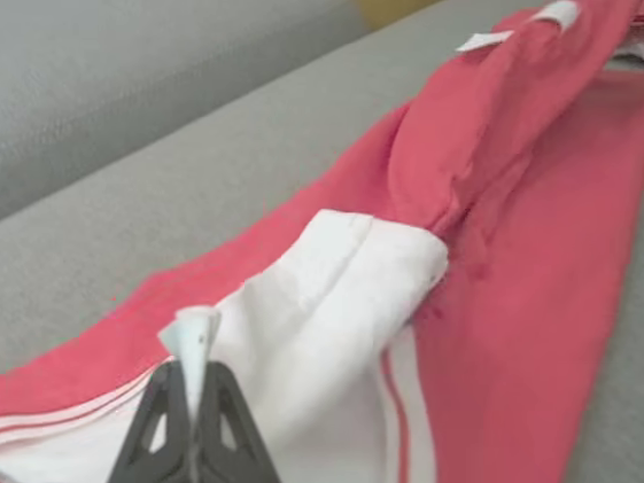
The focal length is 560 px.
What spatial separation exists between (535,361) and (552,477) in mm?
48

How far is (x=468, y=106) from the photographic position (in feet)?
0.961

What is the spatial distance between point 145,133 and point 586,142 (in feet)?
1.109

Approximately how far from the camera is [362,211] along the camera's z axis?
0.886ft

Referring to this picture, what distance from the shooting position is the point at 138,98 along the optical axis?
500mm

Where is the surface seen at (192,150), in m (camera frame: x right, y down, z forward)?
(-0.082, -0.058, 0.361)

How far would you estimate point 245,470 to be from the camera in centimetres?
7.4

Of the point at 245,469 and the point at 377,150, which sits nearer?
the point at 245,469

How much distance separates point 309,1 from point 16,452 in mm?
592

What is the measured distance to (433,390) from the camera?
0.207m

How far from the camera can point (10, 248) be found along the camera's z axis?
28.1 cm

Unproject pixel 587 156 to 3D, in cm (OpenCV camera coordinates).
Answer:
(13.4, -4.2, 33.8)

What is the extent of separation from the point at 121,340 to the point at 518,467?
14.6 cm

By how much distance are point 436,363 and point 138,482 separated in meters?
0.163

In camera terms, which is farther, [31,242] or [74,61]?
[74,61]

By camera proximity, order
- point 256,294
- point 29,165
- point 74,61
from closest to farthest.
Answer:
1. point 256,294
2. point 29,165
3. point 74,61

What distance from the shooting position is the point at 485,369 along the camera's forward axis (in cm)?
21.9

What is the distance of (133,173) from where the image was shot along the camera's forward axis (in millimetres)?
343

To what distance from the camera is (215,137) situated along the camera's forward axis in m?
0.375

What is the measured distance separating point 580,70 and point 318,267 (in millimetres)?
230

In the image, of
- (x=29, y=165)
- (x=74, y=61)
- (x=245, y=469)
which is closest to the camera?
(x=245, y=469)

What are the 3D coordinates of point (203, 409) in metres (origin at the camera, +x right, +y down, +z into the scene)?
(-0.018, 0.026, 0.085)

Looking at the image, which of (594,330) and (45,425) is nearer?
(45,425)
